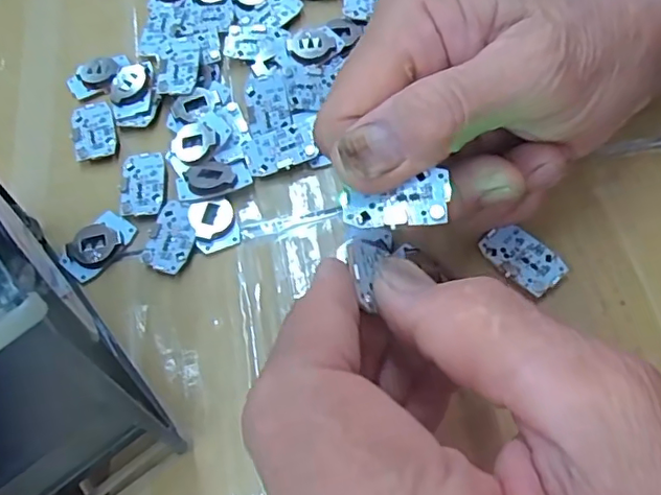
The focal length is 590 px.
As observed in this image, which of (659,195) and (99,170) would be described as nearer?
(659,195)

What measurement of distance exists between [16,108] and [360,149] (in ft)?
0.637

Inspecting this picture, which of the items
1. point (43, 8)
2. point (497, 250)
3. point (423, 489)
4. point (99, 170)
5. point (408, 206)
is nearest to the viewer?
point (423, 489)

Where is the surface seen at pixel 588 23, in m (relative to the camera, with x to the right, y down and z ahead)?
(0.073, -0.063, 0.166)

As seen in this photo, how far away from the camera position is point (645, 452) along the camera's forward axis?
0.335 feet

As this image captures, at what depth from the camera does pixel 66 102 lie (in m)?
0.270

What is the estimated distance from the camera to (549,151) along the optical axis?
0.596 feet

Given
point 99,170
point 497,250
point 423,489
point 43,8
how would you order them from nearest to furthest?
point 423,489
point 497,250
point 99,170
point 43,8

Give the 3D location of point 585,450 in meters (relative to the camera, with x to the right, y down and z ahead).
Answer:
(0.045, 0.036, 0.105)

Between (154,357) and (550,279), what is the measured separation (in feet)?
0.479

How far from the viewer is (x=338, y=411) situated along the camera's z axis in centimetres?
10.0

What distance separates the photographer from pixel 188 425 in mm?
203

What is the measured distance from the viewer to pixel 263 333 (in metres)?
0.214

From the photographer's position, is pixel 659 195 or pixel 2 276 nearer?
pixel 2 276

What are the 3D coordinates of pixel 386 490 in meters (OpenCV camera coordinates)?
(0.009, 0.038, 0.091)

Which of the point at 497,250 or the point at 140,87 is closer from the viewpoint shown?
the point at 497,250

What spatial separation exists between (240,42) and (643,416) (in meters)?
0.228

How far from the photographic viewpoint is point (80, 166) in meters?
0.256

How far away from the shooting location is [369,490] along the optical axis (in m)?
0.092

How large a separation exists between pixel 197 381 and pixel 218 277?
0.041 metres

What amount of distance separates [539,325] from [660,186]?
144 mm

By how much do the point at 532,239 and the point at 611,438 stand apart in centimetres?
12.1

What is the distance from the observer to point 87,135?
0.255 metres
